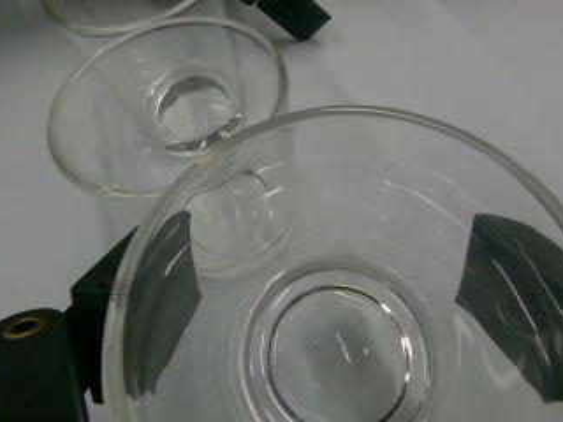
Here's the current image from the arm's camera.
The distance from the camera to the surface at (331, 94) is 22.2 centimeters.
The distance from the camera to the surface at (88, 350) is 6.8 centimeters.
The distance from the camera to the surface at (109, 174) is 21.3 centimeters.
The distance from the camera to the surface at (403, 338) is 12.8 centimeters.
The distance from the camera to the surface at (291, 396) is 12.4 centimeters.
